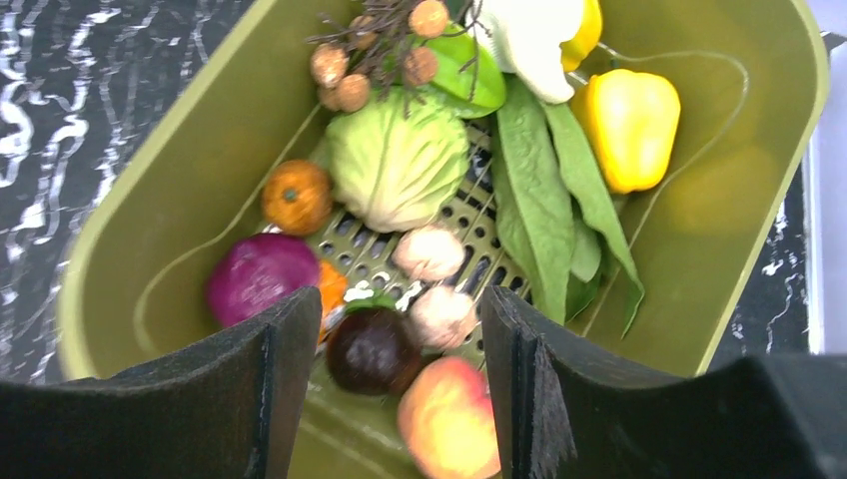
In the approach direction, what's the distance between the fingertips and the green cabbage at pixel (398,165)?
approximately 124 millimetres
